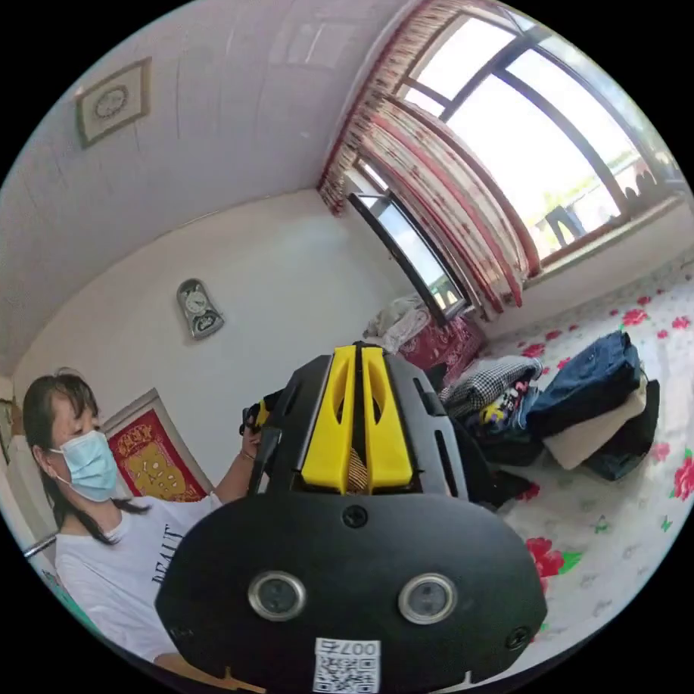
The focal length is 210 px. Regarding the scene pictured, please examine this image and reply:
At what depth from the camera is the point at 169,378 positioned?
4.805 feet

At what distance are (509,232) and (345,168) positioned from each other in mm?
1902

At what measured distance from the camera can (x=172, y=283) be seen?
63.64 inches

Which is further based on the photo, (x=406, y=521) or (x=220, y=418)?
(x=220, y=418)

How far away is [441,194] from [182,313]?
256.0cm

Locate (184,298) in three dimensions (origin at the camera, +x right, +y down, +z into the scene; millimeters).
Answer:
(-1483, -449, 1591)

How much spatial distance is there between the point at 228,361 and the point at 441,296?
2094mm

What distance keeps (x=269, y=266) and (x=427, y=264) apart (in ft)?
5.50

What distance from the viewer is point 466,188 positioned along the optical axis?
1320 mm

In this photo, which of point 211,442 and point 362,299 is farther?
point 362,299

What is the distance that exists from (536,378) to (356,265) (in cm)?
209.6

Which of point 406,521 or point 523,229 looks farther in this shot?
point 523,229

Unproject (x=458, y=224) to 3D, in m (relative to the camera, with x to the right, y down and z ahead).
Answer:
(0.971, -1.076, 1.549)

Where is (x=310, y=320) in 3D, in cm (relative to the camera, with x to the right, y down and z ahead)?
(-34.7, -25.3, 201.1)

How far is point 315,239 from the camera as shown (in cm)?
227.0

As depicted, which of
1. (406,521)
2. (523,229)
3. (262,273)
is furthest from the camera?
(262,273)

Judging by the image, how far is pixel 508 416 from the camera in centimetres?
61.0

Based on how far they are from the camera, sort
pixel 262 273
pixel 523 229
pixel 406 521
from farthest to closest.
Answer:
pixel 262 273 > pixel 523 229 > pixel 406 521

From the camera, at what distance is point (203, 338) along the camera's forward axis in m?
1.64

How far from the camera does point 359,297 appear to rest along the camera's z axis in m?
2.25

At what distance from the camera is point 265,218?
2.12 metres

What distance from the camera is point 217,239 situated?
73.60 inches

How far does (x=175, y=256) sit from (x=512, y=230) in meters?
3.15
